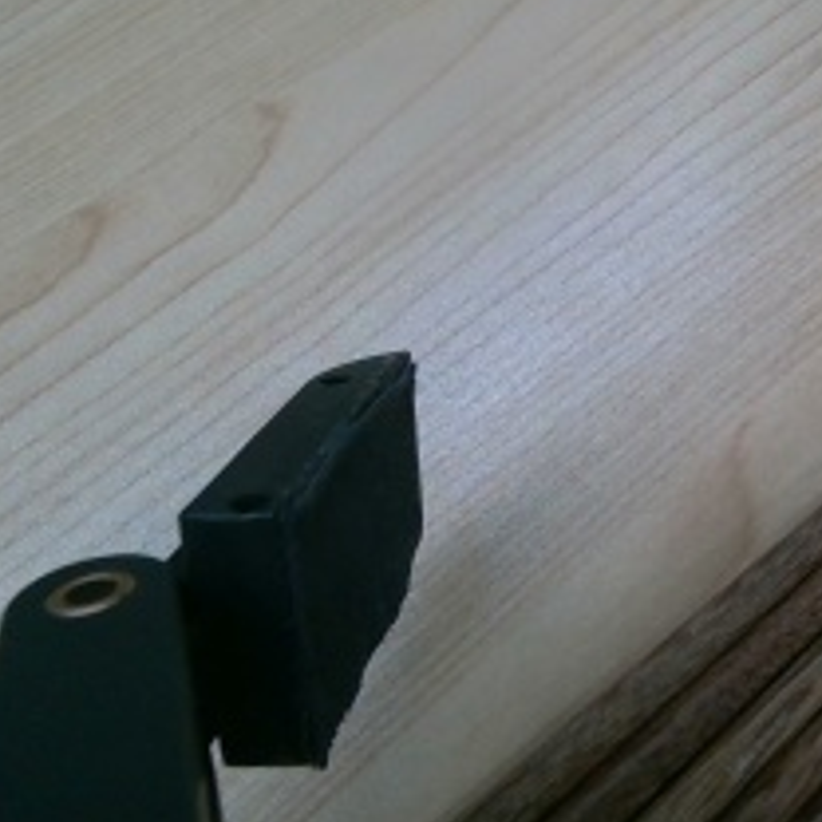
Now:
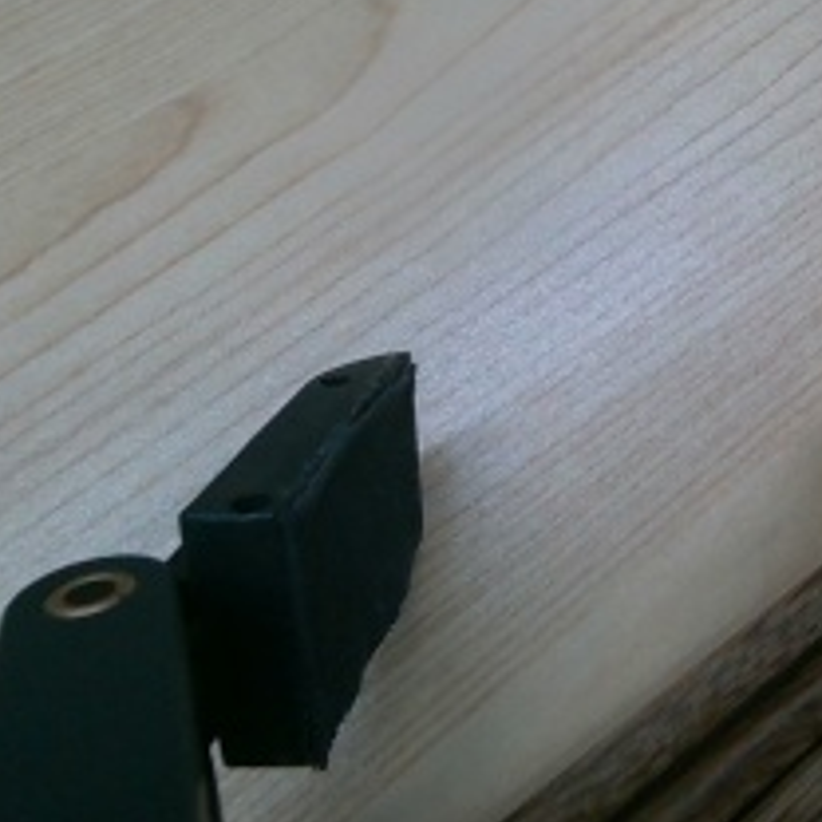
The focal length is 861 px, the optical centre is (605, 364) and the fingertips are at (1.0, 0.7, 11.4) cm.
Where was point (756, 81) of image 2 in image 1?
[621, 170]
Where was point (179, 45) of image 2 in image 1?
[81, 157]
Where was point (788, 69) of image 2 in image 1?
[650, 157]
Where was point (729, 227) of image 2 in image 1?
[593, 309]
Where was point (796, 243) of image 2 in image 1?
[655, 321]
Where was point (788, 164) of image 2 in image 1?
[648, 248]
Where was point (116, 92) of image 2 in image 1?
[21, 205]
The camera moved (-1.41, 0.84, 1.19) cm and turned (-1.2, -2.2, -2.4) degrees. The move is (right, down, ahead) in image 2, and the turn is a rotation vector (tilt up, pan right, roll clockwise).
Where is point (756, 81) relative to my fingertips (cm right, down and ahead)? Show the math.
In image 1: (621, 170)
Lens distortion: small
With the camera's turn undone = (621, 170) rotated by (1.2, 2.2, 2.4) degrees = (663, 152)
Shift in x = 663 - 756 = -93 px
Pixels from centre = 663 - 605 = 58 px
Depth = (focal length * move right - pixels from centre * move ahead) / shift = (861 * (-1.41) - 58 * 1.19) / (-93) = (-1214.01 - 69.02) / (-93) = -1283.03 / (-93) = 13.8 cm
Right of the camera = (x - centre x) * depth / focal length = (756 - 605) * 13.8 / 861 = 2.4 cm
Down from the camera = (y - centre y) * depth / focal length = (81 - 364) * 13.8 / 861 = -4.5 cm
Offset = (right, down, depth) - fingertips = (2.4, -4.5, 13.8) - (1.0, 0.7, 11.4) = (1.4, -5.2, 2.4) cm
If I closed now, would that point be between the fingertips? no
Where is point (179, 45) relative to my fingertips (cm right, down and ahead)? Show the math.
In image 1: (81, 157)
Lens distortion: small
With the camera's turn undone = (81, 157) rotated by (1.2, 2.2, 2.4) degrees = (132, 122)
Shift in y = 122 - 45 = 77 px
Pixels from centre = 122 - 364 = -242 px
Depth = (focal length * move down - pixels from centre * move ahead) / shift = (861 * 0.84 - (-242) * 1.19) / 77 = (723.24 - (-287.98)) / 77 = 1011.22 / 77 = 13.1 cm
Right of the camera = (x - centre x) * depth / focal length = (179 - 605) * 13.1 / 861 = -6.5 cm
Down from the camera = (y - centre y) * depth / focal length = (45 - 364) * 13.1 / 861 = -4.9 cm
Offset = (right, down, depth) - fingertips = (-6.5, -4.9, 13.1) - (1.0, 0.7, 11.4) = (-7.5, -5.6, 1.7) cm
If I closed now, would that point be between the fingertips? no
